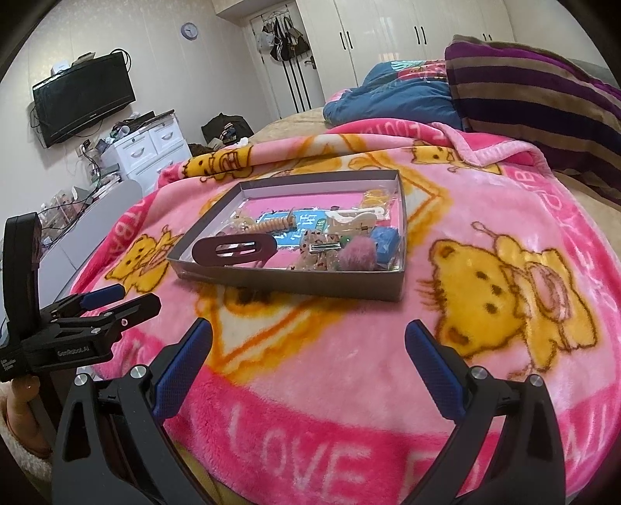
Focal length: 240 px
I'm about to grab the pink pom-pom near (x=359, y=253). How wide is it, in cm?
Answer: Approximately 3.5 centimetres
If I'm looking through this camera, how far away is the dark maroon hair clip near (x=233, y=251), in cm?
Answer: Approximately 26.0 centimetres
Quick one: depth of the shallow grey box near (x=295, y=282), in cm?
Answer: Approximately 23.2 centimetres
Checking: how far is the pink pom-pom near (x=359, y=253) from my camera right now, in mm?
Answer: Approximately 208 millimetres
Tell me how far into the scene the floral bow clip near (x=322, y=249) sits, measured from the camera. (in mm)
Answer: Approximately 251 millimetres
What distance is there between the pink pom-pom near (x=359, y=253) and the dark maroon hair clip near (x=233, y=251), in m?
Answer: Approximately 0.140 metres
